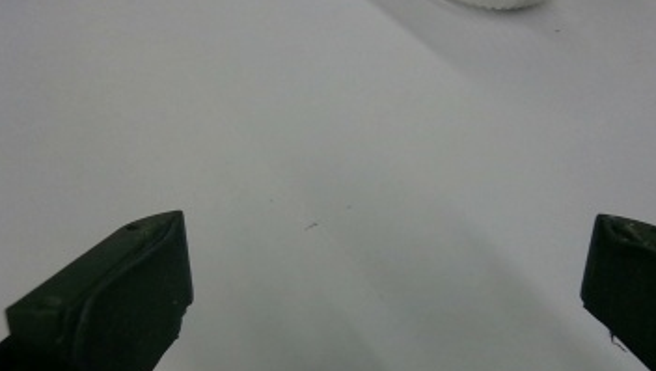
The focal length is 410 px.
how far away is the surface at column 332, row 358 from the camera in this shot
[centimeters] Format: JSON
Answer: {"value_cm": 14.6}
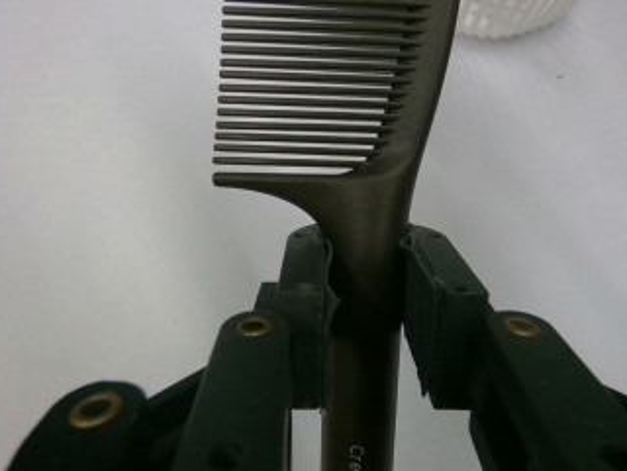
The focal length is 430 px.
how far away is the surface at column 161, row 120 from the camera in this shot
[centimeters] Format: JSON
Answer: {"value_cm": 21.2}
